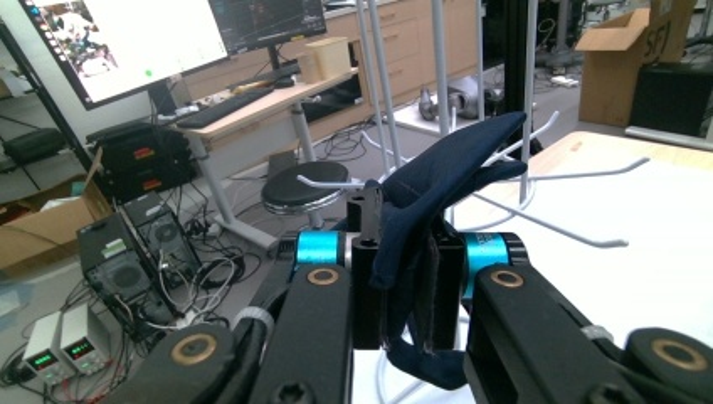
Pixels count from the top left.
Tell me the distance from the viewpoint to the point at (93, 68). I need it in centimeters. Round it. roughly 123 cm
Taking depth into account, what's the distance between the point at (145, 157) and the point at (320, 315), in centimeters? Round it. roughly 266 cm
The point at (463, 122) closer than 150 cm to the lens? no
